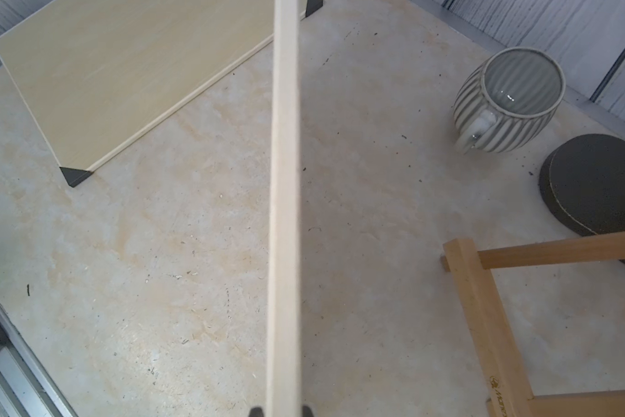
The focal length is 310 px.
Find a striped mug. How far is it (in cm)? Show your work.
Pixel: (500, 126)
Opposite edges: (473, 72), (535, 135)
Apparent size = √((535 - 473)² + (135 - 72)²) = 88 px
Physical size ≈ 9.3 cm
Distance from the camera = focal length · physical size / apparent size = 310 · 9.3 / 88 = 32.8 cm
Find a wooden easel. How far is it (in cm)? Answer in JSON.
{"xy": [512, 395], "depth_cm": 28.1}
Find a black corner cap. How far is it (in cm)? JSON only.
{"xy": [73, 176], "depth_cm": 42.9}
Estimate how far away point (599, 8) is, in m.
0.35
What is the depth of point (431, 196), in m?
0.39
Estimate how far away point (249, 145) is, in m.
0.42
